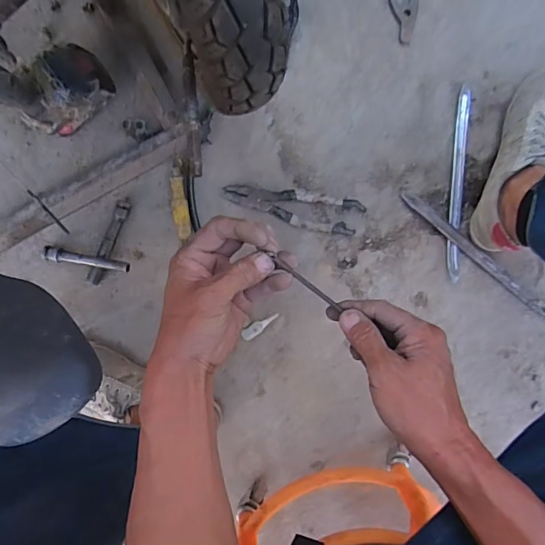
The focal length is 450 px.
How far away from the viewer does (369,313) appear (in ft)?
1.268

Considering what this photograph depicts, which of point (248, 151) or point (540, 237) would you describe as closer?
point (540, 237)

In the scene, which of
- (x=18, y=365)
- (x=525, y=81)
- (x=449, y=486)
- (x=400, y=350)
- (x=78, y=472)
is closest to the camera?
(x=18, y=365)

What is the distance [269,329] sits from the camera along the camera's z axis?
2.290 ft

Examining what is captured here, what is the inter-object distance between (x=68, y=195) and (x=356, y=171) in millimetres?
426

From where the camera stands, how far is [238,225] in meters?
0.383

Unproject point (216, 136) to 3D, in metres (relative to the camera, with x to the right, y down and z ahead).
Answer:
(-0.083, -0.201, 0.673)

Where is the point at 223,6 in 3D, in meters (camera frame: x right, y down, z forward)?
(-0.034, -0.183, 0.314)

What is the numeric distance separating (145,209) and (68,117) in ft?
0.525

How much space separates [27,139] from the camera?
68.1 centimetres

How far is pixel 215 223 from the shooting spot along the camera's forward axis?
39.3 centimetres

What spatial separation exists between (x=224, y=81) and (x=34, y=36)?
1.485 feet

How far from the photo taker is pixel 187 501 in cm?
34.5

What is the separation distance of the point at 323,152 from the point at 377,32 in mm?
196

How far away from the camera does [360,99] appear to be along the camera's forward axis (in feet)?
2.271

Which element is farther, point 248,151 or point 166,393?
point 248,151

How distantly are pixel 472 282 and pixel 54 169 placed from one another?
65.8 cm

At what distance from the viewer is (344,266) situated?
2.325 feet

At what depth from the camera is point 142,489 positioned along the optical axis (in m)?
0.350

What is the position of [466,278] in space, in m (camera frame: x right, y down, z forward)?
(0.303, 0.009, 0.709)

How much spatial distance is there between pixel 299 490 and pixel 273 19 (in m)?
0.555

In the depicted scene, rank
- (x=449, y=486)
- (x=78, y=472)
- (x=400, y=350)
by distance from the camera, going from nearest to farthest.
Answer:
(x=449, y=486) → (x=400, y=350) → (x=78, y=472)

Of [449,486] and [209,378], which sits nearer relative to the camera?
[449,486]
